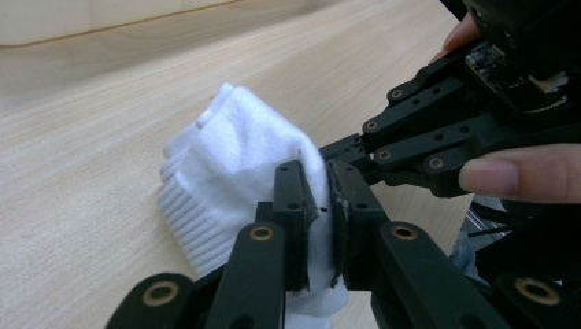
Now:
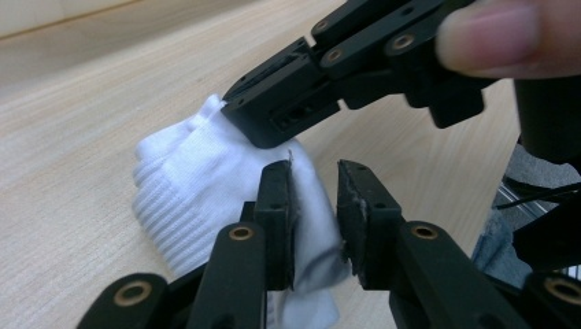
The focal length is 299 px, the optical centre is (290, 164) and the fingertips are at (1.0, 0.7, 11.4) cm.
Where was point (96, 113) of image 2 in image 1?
[117, 122]
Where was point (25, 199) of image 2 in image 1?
[49, 200]
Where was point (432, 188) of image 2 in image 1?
[412, 209]
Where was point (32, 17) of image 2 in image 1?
[62, 27]
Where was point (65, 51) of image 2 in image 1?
[88, 61]
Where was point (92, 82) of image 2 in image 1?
[114, 93]
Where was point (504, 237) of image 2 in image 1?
[468, 257]
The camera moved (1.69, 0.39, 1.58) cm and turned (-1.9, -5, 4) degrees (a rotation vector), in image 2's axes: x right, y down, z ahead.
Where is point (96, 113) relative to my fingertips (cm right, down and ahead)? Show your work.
In image 1: (117, 122)
Lens distortion: small
Corrected for the turn = (117, 122) rotated by (1.9, 5, -4) degrees = (147, 125)
Parallax in x = 147 - 96 = 51 px
Pixels from centre = 147 - 290 = -143 px
Depth = (focal length · move right - pixels from centre · move ahead) / parallax = (299 · 1.69 - (-143) · 1.58) / 51 = (505.31 - (-225.94)) / 51 = 731.25 / 51 = 14.3 cm
Right of the camera = (x - centre x) · depth / focal length = (96 - 290) · 14.3 / 299 = -9.3 cm
Down from the camera = (y - centre y) · depth / focal length = (113 - 164) · 14.3 / 299 = -2.4 cm
Offset = (right, down, depth) - fingertips = (-9.3, -2.4, 14.3) - (1.0, 0.7, 11.4) = (-10.3, -3.1, 2.9) cm
Between the fingers? no
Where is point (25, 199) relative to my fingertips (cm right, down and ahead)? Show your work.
In image 1: (49, 200)
Lens distortion: small
Corrected for the turn = (49, 200) rotated by (1.9, 5, -4) degrees = (93, 203)
Parallax in x = 93 - 25 = 68 px
Pixels from centre = 93 - 290 = -197 px
Depth = (focal length · move right - pixels from centre · move ahead) / parallax = (299 · 1.69 - (-197) · 1.58) / 68 = (505.31 - (-311.26)) / 68 = 816.57 / 68 = 12.0 cm
Right of the camera ≈ -10.8 cm
Down from the camera ≈ 1.4 cm
Offset = (right, down, depth) - fingertips = (-10.8, 1.4, 12.0) - (1.0, 0.7, 11.4) = (-11.8, 0.7, 0.6) cm
Between the fingers? no
